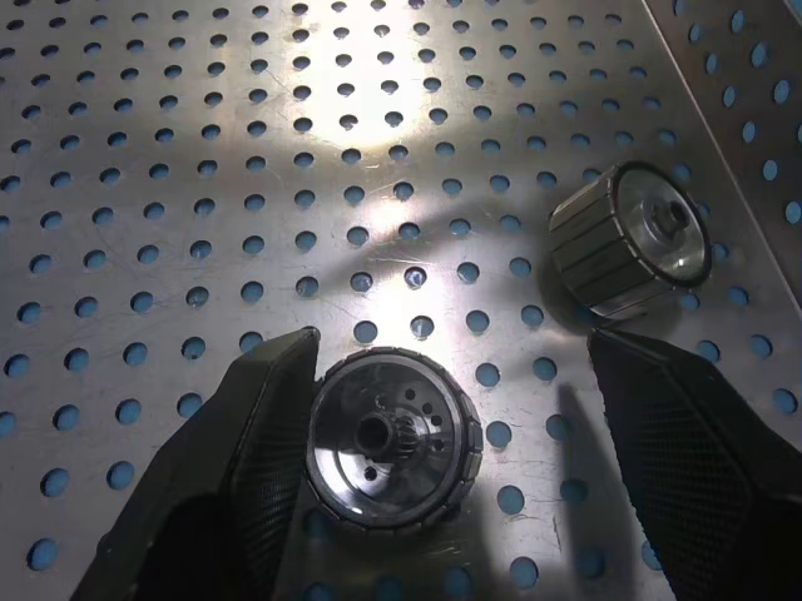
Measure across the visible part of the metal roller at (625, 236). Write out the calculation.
Actual size ≈ 3.2 cm
Edges: (598, 179), (656, 300)
Size in the image = √((656 − 598)² + (300 − 179)²) = 134 px
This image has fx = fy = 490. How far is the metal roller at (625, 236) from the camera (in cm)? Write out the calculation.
Depth = focal length × actual size ÷ size in the image = 490 × 3.2 ÷ 134 = 11.7 cm
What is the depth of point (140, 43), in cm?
17.4
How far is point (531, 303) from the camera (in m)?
0.133
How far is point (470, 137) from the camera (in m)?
0.157
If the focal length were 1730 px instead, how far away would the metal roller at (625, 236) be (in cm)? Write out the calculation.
Depth = focal length × actual size ÷ size in the image = 1730 × 3.2 ÷ 134 = 41.3 cm
